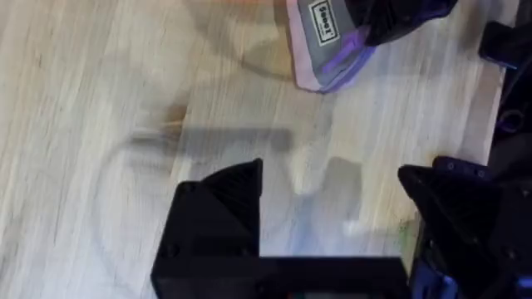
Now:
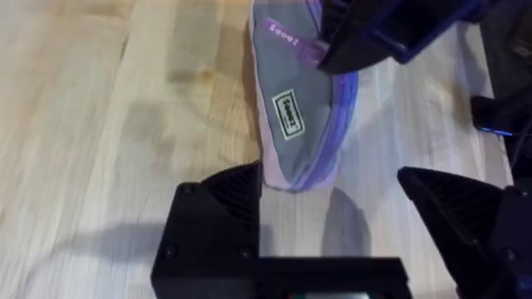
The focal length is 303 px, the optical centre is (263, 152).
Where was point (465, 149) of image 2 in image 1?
[459, 75]
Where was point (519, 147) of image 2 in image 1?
[516, 80]
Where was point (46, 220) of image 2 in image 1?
[71, 72]
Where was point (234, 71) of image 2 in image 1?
out of view
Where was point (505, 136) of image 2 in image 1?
[509, 69]
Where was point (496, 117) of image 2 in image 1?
[503, 46]
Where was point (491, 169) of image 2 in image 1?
[479, 98]
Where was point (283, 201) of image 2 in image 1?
[269, 92]
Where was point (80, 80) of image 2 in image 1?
out of view
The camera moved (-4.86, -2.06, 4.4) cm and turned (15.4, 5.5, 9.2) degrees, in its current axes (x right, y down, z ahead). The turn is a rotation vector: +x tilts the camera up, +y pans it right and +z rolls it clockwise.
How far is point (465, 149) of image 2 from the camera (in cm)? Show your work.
Match in image 1: (459, 75)
Lens distortion: small
Corrected for the turn = (459, 75) rotated by (-15.4, -5.5, -9.2) degrees = (406, 134)
Parallax in x = 406 − 465 = -59 px
Pixels from centre = 406 − 263 = 143 px
Depth = (focal length × move right − pixels from centre × move ahead) / parallax = (303 × (-4.86) − 143 × 4.4) / (-59) = (-1472.58 − 629.2) / (-59) = -2101.78 / (-59) = 35.6 cm
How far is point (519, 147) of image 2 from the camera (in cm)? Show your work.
Match in image 1: (516, 80)
Lens distortion: small
Corrected for the turn = (516, 80) rotated by (-15.4, -5.5, -9.2) degrees = (455, 132)
Parallax in x = 455 − 519 = -64 px
Pixels from centre = 455 − 263 = 192 px
Depth = (focal length × move right − pixels from centre × move ahead) / parallax = (303 × (-4.86) − 192 × 4.4) / (-64) = (-1472.58 − 844.8) / (-64) = -2317.38 / (-64) = 36.2 cm
